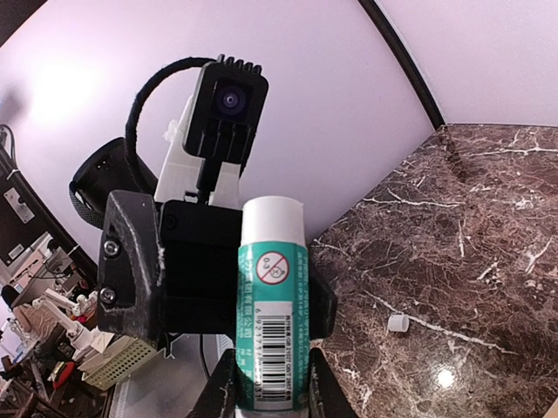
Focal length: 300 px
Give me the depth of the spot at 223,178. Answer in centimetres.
16cm
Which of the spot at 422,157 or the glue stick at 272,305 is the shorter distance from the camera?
the glue stick at 272,305
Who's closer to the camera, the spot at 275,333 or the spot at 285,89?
the spot at 275,333
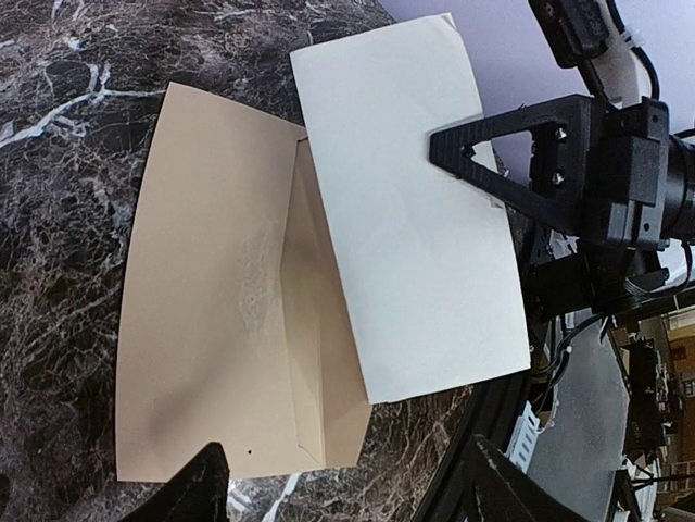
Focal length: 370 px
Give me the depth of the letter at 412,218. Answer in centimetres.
18cm
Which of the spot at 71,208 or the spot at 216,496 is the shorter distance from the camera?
the spot at 216,496
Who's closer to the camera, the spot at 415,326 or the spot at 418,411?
the spot at 415,326
